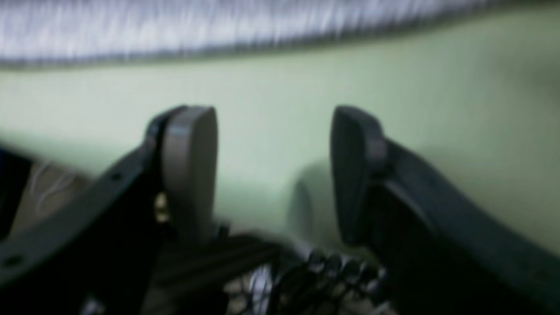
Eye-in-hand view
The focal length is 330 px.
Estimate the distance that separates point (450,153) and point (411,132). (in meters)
0.021
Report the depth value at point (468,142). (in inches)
6.7
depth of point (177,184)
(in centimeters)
8.4
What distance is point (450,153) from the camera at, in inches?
6.7
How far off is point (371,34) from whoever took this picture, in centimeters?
19.1
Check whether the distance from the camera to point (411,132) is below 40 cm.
Yes
